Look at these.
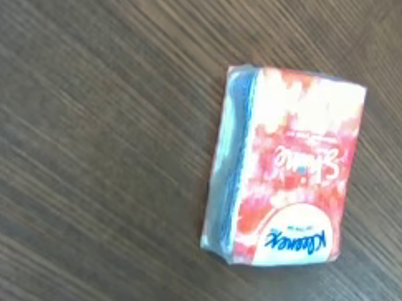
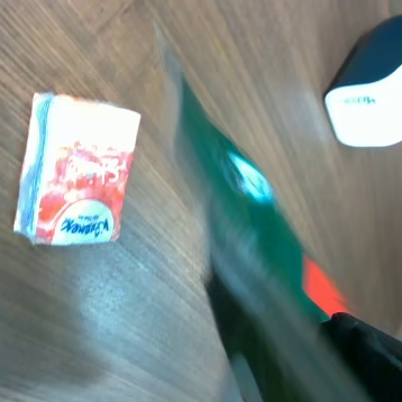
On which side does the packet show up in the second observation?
left

